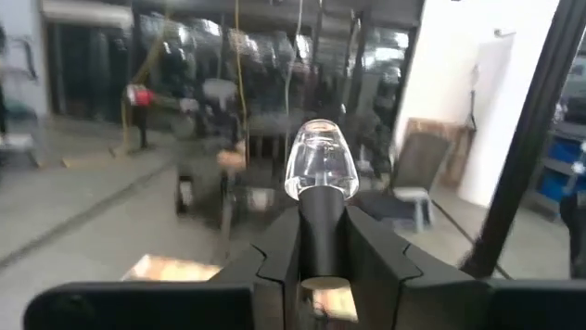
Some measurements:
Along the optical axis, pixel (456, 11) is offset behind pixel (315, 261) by three hundred ninety-nine centimetres.
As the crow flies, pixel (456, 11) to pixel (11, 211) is five hundred forty-six centimetres.
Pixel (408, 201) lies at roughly two hundred thirty-seven centimetres from the camera.
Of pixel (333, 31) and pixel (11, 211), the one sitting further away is pixel (333, 31).
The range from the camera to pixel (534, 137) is fifty centimetres.
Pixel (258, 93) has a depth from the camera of four hundred fifty-four centimetres.
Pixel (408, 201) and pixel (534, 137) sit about one hundred ninety-seven centimetres from each other.
